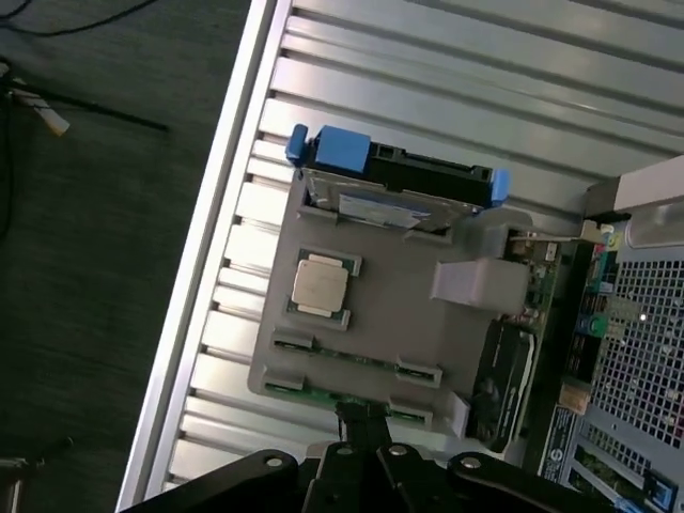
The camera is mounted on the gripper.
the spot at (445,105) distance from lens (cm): 38.5
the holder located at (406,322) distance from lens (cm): 36.9
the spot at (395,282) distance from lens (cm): 37.1
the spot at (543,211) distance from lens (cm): 38.1
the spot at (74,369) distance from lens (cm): 121.7
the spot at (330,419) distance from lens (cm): 37.5
